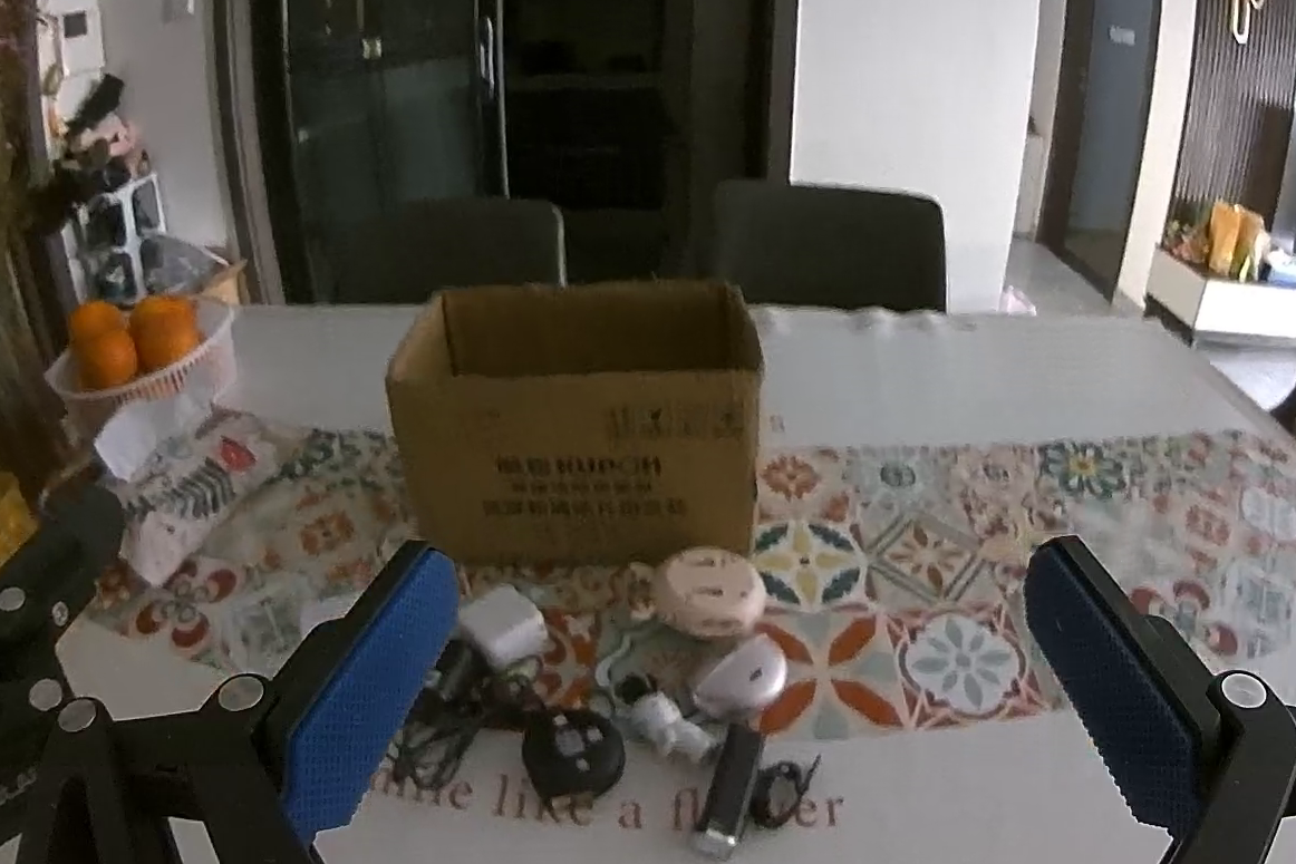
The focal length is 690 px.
1. Is the statement that the round beige case @ (705, 592) outsizes the open cardboard box @ (577, 434) in real life untrue?
yes
2. True or false: the open cardboard box @ (577, 434) is not larger than the round beige case @ (705, 592) in real life?
false
